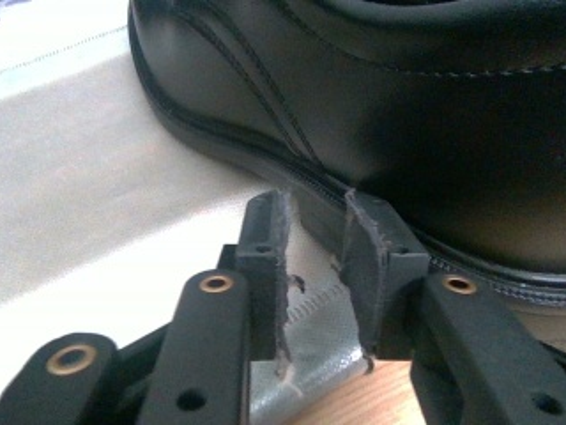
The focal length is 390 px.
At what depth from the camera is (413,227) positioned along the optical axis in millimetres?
96

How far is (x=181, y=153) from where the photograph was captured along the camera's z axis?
18.1cm

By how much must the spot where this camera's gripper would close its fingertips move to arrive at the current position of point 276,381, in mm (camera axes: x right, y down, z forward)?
(-11, 45, 6)

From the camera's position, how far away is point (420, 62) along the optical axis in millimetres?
72

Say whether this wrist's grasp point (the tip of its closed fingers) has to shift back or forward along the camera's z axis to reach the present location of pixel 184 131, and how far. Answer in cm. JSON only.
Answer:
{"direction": "forward", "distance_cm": 6.0}

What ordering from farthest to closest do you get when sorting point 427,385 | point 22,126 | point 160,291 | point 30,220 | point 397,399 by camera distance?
point 22,126 → point 30,220 → point 160,291 → point 397,399 → point 427,385

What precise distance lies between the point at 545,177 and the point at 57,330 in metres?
0.157

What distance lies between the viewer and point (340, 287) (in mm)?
128

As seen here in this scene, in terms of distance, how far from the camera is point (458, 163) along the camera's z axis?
9.4 cm

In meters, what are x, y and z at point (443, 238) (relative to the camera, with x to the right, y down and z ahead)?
(0.039, 0.006, 0.093)

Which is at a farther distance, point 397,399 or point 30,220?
point 30,220

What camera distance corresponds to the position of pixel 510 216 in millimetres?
96

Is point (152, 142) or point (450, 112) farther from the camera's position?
point (152, 142)

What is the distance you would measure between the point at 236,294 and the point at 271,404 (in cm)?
6.6

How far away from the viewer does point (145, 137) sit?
0.190m

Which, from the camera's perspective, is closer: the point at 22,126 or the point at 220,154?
the point at 220,154

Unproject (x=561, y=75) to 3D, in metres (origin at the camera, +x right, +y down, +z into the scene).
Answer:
(0.050, -0.025, 0.069)

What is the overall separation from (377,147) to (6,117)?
214 mm

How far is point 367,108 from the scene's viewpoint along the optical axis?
0.088 meters

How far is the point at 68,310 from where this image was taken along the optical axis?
140mm

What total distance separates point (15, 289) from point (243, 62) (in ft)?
0.405

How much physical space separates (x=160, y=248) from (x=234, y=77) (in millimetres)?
73

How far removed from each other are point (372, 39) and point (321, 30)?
0.013 metres

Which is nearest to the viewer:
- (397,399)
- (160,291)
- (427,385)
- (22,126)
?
(427,385)

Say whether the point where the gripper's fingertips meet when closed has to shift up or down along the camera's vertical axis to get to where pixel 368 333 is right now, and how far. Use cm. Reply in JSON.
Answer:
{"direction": "down", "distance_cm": 1.9}

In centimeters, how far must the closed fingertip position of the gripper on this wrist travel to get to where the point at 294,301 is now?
2.7

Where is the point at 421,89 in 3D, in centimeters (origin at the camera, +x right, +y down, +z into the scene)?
(2.7, -2.4, 7.5)
